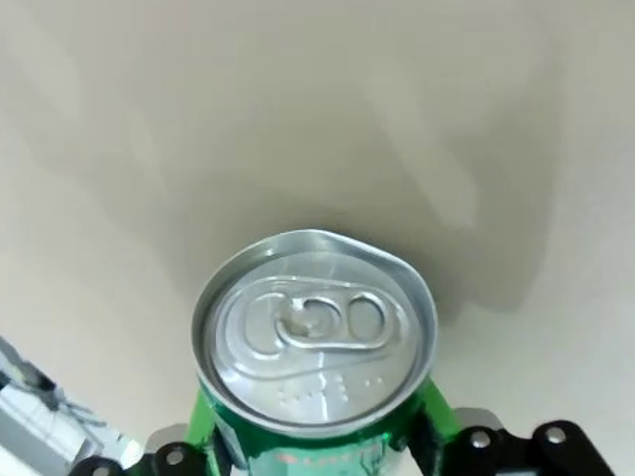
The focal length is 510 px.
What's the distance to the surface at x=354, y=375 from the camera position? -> I'd estimate 10.3 cm.
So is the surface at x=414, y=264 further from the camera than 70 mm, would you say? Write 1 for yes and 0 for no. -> 1
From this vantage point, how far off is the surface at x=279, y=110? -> Around 11.2 cm.
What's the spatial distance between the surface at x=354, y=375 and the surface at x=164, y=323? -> My estimate is 10.5 cm.
